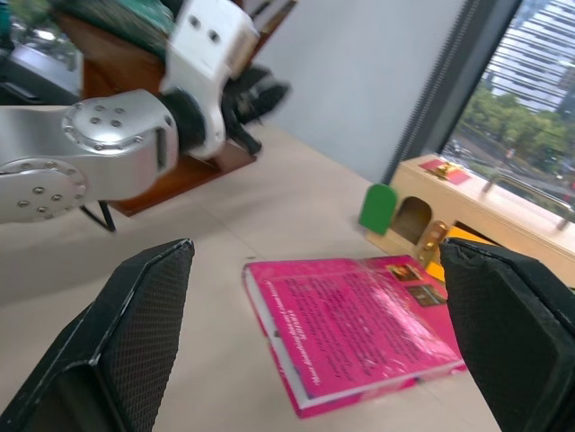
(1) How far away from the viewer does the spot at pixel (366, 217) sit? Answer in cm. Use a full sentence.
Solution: The distance between the lens and the spot at pixel (366, 217) is 49.8 cm.
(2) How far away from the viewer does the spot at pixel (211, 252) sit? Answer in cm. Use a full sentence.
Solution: The distance between the lens and the spot at pixel (211, 252) is 40.5 cm.
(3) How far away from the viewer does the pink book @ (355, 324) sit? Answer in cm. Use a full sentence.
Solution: The distance between the lens and the pink book @ (355, 324) is 33.2 cm.
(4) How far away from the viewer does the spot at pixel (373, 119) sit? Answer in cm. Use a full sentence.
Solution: The distance between the lens and the spot at pixel (373, 119) is 82.9 cm.
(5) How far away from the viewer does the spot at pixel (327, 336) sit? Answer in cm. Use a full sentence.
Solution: The distance between the lens and the spot at pixel (327, 336) is 31.1 cm.
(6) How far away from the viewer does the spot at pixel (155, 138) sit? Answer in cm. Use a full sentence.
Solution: The distance between the lens and the spot at pixel (155, 138) is 24.1 cm.
